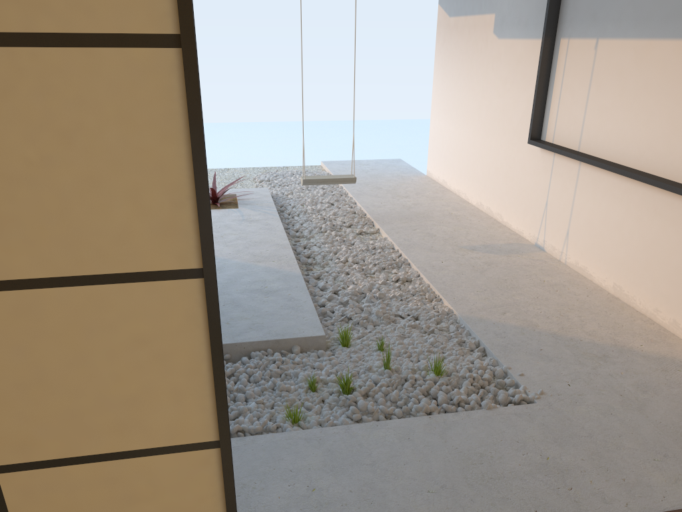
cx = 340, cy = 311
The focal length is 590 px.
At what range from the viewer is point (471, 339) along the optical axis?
3215 mm

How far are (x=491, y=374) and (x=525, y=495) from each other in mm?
836

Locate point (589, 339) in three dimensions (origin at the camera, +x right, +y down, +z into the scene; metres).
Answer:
(1.34, 0.15, 3.18)

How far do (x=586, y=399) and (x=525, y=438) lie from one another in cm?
46

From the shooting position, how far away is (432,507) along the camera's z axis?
203 centimetres

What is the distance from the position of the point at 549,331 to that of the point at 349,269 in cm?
148

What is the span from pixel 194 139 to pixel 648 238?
3.36m

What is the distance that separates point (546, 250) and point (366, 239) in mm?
1410

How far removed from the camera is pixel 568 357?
118 inches

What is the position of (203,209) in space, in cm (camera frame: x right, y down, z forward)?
(-16, -12, 68)

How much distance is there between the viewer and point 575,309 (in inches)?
139

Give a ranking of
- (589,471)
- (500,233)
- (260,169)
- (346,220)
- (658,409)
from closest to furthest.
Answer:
(589,471) < (658,409) < (500,233) < (346,220) < (260,169)

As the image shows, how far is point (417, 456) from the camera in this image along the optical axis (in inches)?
89.5

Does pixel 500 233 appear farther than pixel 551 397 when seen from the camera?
Yes

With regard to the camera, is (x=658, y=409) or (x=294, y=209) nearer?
(x=658, y=409)

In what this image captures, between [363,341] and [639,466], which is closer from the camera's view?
[639,466]

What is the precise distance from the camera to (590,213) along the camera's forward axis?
390 cm

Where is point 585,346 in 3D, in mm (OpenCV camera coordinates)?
(1287, 183, 3101)

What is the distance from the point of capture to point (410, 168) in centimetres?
729

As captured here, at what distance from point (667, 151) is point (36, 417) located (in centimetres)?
337

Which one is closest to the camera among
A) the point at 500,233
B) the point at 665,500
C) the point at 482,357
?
the point at 665,500

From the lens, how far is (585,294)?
373cm

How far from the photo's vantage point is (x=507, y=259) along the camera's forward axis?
170 inches
